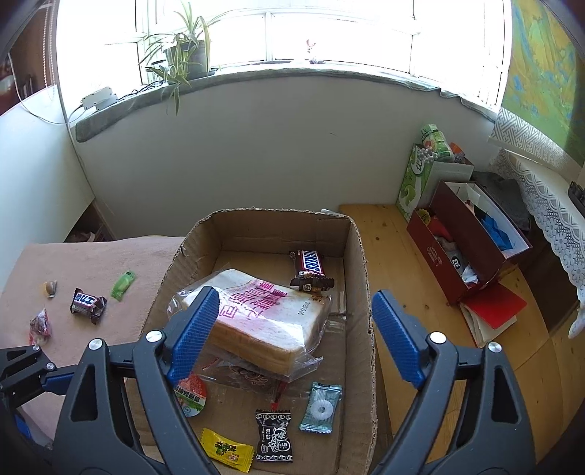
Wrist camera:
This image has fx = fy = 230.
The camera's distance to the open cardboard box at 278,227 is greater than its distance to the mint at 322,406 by 0.11 m.
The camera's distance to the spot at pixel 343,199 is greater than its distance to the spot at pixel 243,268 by 0.48 m.
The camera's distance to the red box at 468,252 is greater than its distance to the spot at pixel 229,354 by 0.31 m.
